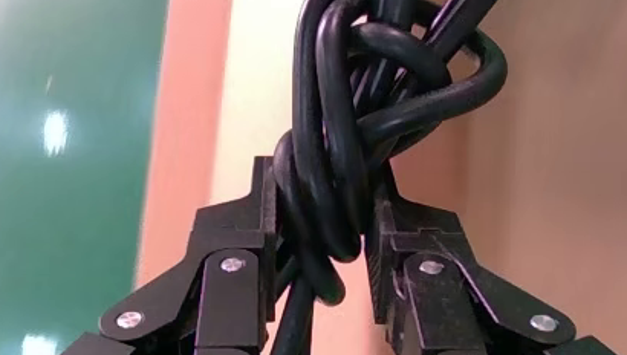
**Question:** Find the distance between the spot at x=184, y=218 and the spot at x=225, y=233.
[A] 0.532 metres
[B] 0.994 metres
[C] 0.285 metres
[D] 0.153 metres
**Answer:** [C]

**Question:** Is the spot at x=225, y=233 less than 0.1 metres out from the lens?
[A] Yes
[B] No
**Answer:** [B]

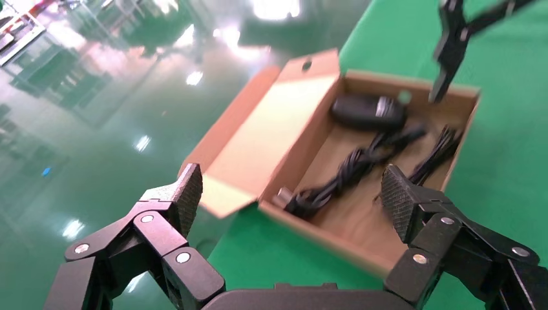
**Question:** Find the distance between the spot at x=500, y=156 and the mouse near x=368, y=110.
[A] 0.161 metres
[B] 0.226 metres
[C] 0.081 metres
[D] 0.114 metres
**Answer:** [A]

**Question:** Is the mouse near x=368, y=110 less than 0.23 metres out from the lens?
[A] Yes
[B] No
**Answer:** [B]

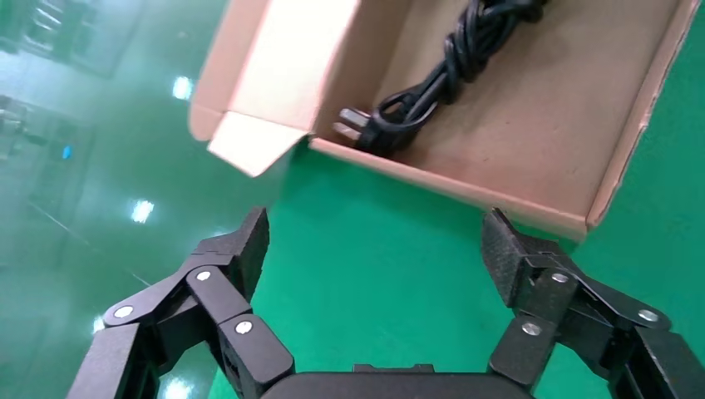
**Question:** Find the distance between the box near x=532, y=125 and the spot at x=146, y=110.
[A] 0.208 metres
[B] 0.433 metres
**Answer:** [B]

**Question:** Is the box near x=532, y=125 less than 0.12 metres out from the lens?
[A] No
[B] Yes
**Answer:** [A]

